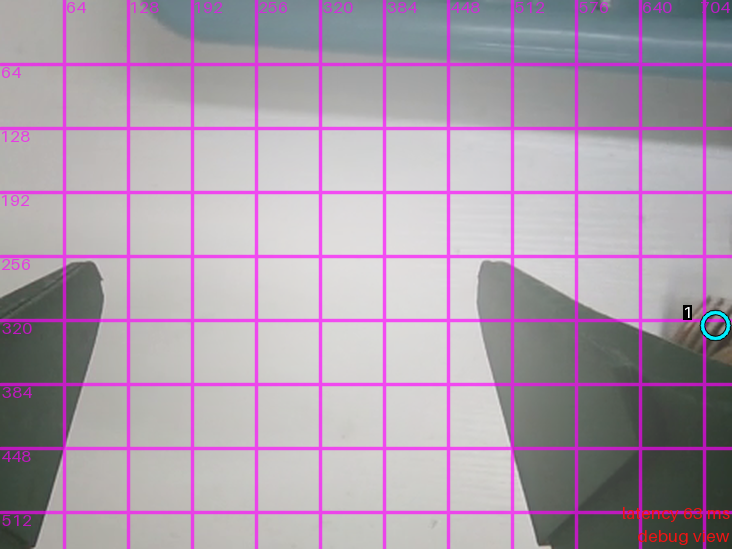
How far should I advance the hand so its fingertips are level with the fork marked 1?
6.4 centimeters.
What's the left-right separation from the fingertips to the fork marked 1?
Right 20.1 centimeters.
